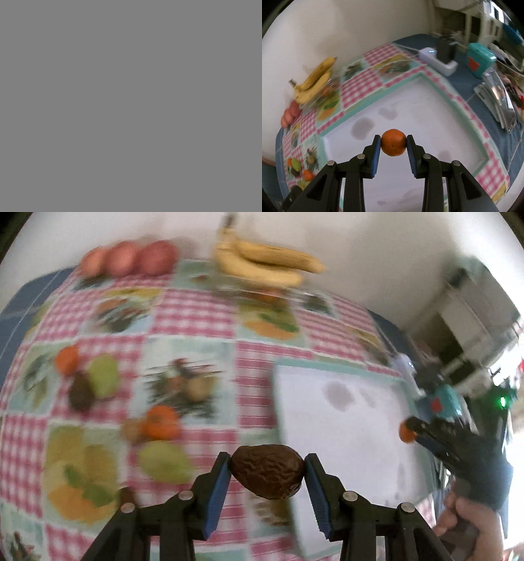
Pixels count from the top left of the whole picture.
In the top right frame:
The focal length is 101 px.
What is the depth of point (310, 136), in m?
0.24
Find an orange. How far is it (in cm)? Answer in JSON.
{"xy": [393, 142], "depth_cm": 11.2}
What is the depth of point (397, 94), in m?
0.22
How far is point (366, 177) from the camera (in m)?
0.06
